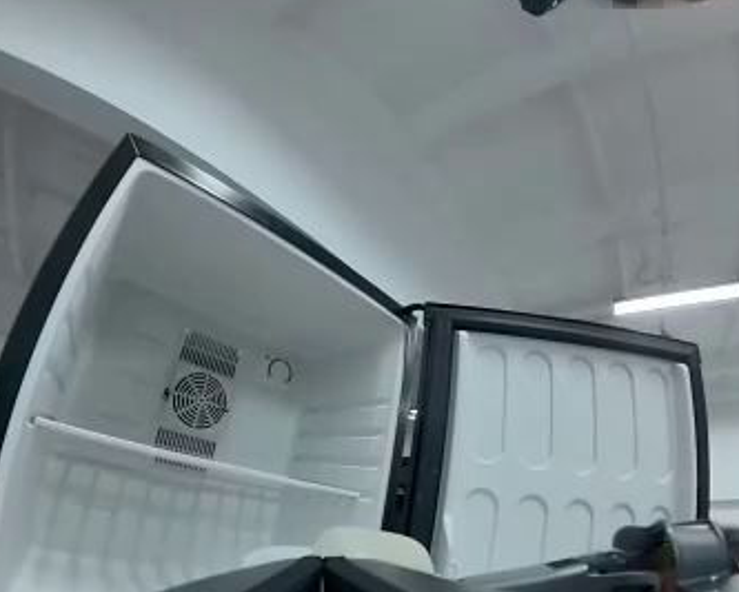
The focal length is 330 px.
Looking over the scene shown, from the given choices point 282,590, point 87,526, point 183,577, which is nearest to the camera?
point 282,590

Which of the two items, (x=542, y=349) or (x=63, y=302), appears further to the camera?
(x=542, y=349)

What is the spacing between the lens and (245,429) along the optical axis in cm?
41.1

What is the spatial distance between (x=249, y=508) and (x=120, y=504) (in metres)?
0.17

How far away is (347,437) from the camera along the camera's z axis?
1.377ft

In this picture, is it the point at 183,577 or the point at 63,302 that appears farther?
the point at 183,577

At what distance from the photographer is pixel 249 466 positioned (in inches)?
15.54

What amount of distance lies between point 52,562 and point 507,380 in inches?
21.63

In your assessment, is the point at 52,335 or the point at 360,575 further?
the point at 52,335

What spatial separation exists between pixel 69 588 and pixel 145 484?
150mm

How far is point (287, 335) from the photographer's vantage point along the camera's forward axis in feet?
1.60

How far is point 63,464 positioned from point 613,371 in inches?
25.52

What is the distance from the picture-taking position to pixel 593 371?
374mm

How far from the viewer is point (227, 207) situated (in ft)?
0.99

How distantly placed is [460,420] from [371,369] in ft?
0.48

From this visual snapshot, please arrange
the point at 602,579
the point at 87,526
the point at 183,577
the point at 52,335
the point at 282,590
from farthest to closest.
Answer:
1. the point at 183,577
2. the point at 87,526
3. the point at 52,335
4. the point at 602,579
5. the point at 282,590

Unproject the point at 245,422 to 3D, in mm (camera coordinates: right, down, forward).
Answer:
(-170, 169, 415)

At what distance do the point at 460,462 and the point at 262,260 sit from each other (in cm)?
30.4

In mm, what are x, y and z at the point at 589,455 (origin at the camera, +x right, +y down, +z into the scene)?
(253, 160, 322)

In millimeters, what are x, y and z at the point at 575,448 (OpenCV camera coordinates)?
(237, 154, 327)

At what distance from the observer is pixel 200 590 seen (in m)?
0.06

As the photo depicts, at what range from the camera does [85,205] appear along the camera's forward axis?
0.19 m

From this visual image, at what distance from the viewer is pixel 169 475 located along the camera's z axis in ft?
1.04
